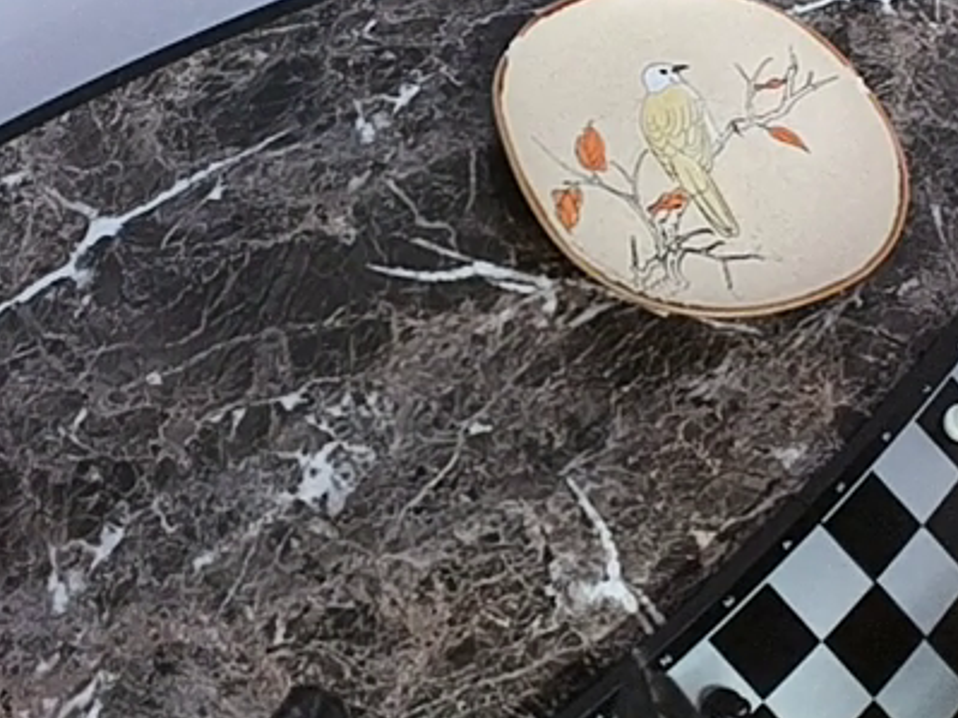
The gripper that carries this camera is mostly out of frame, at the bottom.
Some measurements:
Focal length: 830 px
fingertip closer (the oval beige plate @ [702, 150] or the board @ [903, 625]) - the board
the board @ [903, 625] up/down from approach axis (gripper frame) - down by 0.139 m
